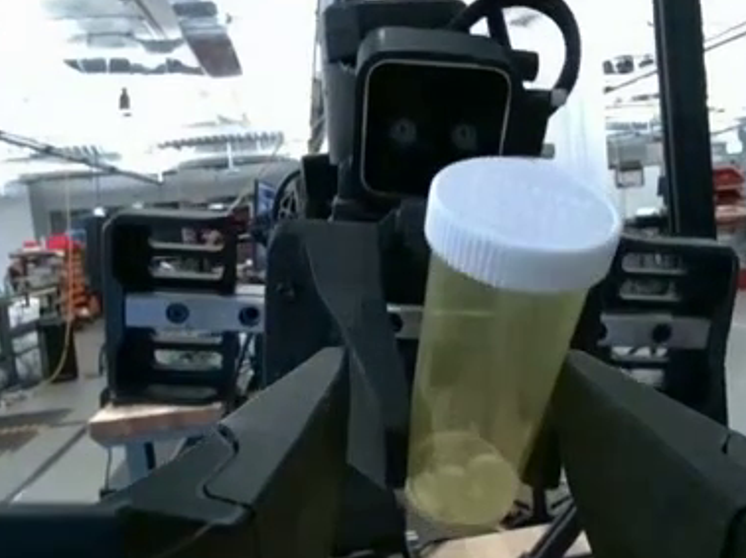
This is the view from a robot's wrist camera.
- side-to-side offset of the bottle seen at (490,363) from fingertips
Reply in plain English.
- About 0.002 meters right, I think.
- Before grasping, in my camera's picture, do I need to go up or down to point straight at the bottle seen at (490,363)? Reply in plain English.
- Camera frame says up.
